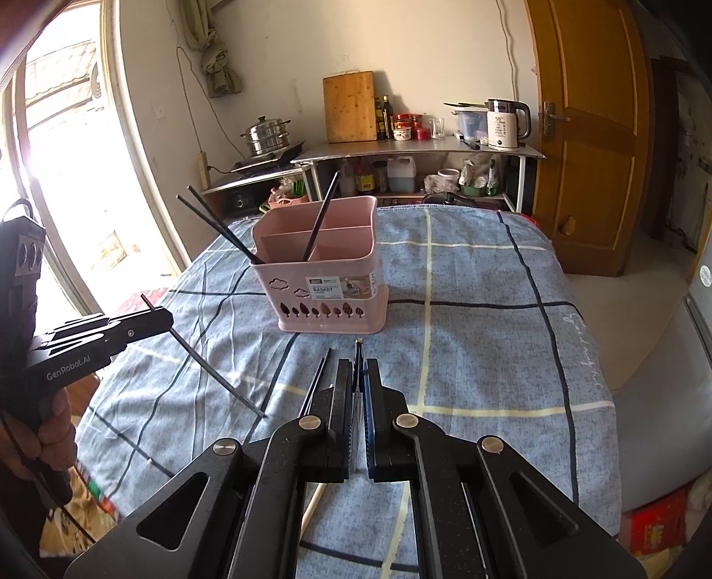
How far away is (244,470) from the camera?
0.06 meters

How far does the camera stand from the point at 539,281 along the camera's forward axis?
34.0 cm

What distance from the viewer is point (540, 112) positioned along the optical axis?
83.0 centimetres

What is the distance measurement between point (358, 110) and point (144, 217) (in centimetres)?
137.5

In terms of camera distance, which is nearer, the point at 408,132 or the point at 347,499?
the point at 347,499

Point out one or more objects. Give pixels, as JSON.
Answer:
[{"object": "thin dark chopstick", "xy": [214, 374]}]

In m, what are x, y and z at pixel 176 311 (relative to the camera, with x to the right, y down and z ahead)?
(-0.340, 0.024, 0.445)

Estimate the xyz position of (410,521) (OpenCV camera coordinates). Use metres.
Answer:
(0.046, 0.184, 0.168)

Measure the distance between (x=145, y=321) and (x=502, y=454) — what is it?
0.21m

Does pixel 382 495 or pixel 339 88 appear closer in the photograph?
pixel 382 495

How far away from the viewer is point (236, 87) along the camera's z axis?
1.28m

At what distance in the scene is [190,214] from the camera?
1.34m

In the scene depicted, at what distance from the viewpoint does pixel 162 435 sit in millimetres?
253

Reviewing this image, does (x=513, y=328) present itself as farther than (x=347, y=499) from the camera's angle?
Yes

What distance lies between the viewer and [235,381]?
310mm

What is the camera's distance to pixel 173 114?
1019 mm

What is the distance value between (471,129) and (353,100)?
2.219 feet

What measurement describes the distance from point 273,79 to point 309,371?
71.23 inches
